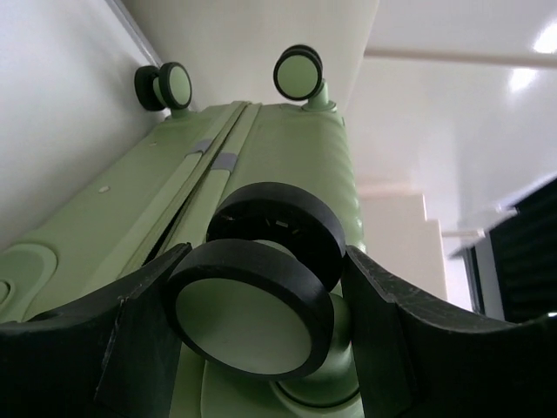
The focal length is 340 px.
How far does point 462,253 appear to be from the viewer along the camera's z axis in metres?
2.053

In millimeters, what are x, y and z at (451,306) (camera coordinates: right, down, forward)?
(41, 22, 82)

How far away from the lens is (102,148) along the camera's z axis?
1.128 feet

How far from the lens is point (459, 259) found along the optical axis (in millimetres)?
2121

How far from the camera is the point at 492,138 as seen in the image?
0.755 meters

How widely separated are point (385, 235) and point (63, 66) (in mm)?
875

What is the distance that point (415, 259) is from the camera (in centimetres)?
94.1

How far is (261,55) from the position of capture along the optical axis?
511mm

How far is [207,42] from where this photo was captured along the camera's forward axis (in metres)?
0.484

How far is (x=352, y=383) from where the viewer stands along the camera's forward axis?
0.443 ft

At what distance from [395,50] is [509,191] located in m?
0.780

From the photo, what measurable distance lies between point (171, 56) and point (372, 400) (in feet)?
1.752

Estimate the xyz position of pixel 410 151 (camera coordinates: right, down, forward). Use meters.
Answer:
(0.309, -0.150, 0.810)

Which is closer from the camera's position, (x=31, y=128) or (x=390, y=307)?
(x=390, y=307)

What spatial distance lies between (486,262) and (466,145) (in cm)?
308.4

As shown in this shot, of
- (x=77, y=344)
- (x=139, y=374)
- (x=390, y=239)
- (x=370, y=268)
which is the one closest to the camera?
(x=77, y=344)

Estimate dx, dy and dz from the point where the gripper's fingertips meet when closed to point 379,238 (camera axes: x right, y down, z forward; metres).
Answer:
(0.295, 0.055, 0.845)

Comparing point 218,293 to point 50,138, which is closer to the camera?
point 218,293

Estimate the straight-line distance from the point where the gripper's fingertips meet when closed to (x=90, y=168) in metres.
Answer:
0.257

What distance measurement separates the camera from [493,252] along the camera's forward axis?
3.377 meters

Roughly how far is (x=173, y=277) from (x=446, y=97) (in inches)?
25.86

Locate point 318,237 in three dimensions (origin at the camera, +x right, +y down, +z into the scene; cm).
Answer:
(1.4, 0.9, 12.5)

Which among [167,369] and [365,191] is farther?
[365,191]

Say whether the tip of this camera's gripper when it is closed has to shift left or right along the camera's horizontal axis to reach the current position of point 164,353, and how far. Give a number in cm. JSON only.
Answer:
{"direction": "left", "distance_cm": 3.1}

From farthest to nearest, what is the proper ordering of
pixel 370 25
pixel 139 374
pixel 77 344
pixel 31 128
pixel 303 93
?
pixel 370 25 → pixel 303 93 → pixel 31 128 → pixel 139 374 → pixel 77 344

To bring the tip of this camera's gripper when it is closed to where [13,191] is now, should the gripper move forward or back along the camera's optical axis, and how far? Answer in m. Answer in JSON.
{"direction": "forward", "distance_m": 0.095}

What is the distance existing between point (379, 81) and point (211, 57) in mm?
283
